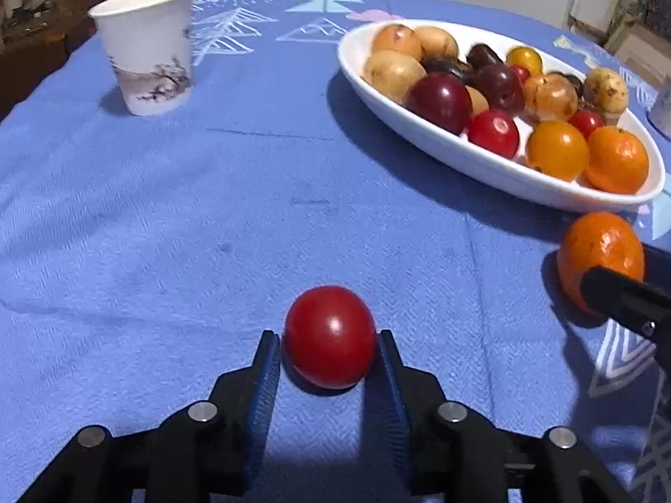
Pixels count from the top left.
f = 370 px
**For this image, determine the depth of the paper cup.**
173 millimeters.

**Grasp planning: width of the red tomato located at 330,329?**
28 millimeters.

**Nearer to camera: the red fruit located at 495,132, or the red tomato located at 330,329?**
The red tomato.

